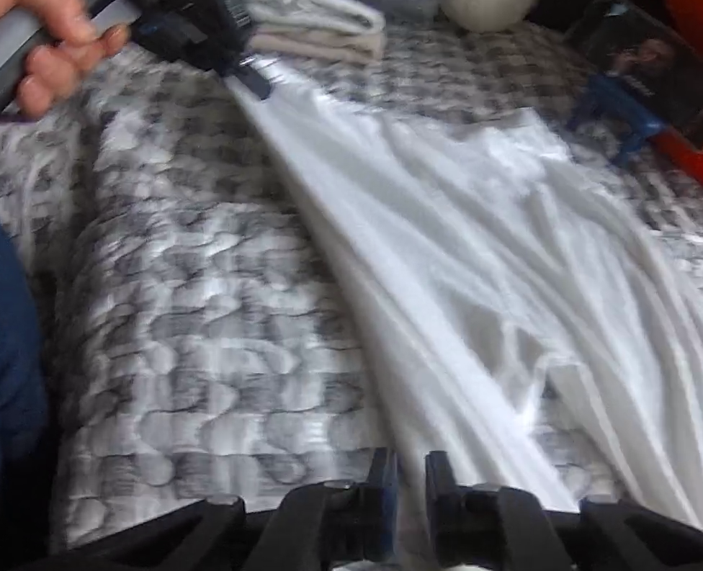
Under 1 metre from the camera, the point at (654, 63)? Yes
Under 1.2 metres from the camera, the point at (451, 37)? Yes
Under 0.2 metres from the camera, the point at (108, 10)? No
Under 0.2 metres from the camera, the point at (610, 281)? No
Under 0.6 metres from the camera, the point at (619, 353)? Yes
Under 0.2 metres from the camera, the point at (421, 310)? No
